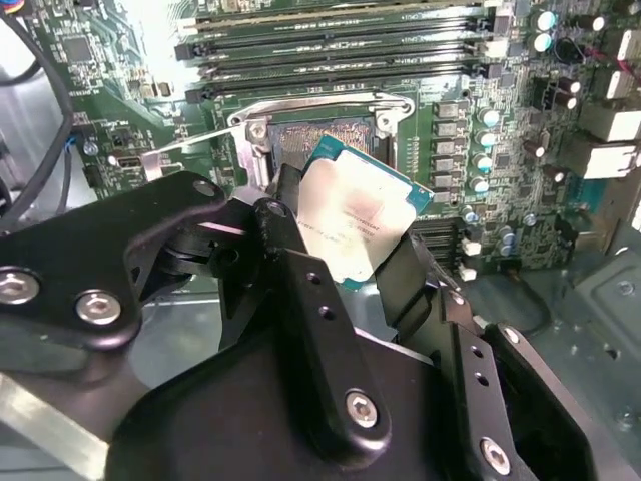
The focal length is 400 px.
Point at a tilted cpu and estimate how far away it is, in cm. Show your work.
Location: (353, 221)
Edge pixels: (300, 187), (396, 244)
Span in pixels = sqrt((396 - 300)**2 + (244 - 187)**2) = 112 px
Real span ~ 4.2 cm
Depth = focal length * real span / span in pixels = 400 * 4.2 / 112 = 15.0 cm
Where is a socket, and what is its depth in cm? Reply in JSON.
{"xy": [303, 137], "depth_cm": 22.4}
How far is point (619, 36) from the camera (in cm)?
18.8
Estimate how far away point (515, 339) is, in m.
0.112
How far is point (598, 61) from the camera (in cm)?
20.5
